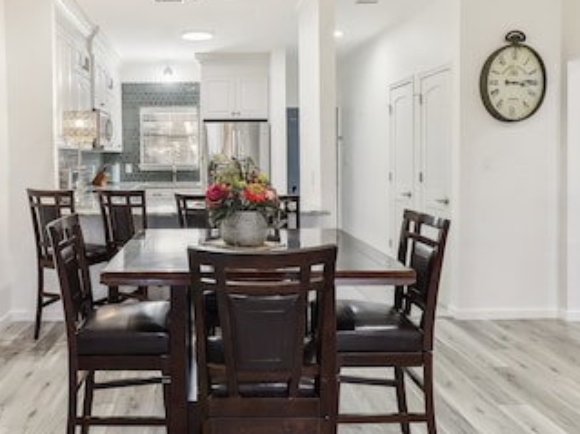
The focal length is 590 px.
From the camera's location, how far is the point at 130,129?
793cm

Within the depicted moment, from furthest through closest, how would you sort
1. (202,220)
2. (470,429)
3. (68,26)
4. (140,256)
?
1. (68,26)
2. (202,220)
3. (470,429)
4. (140,256)

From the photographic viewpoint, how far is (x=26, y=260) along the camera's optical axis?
4342 mm

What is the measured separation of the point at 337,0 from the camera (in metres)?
5.21

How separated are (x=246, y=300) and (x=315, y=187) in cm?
299

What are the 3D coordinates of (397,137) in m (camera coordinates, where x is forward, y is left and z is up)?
(6.45, -1.10, 0.86)

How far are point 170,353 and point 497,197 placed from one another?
3.34 m

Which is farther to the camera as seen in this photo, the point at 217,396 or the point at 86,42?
the point at 86,42

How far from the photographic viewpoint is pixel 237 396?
185cm

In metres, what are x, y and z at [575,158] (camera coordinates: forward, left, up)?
(4.75, -2.10, 0.45)

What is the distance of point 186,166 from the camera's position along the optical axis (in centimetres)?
789

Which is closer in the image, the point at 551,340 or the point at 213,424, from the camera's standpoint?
the point at 213,424

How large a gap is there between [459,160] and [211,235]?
252cm

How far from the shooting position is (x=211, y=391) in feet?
6.41

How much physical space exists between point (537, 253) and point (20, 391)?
3.87 meters

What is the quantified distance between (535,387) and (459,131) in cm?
201

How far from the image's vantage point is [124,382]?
247 cm

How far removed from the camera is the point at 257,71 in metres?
7.34

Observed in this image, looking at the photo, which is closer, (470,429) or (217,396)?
(217,396)

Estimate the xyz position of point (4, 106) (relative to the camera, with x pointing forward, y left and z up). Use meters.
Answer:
(4.16, 2.16, 0.84)

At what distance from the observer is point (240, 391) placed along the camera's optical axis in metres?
1.97

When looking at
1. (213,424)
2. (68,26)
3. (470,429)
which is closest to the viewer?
(213,424)

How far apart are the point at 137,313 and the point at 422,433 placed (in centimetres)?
147
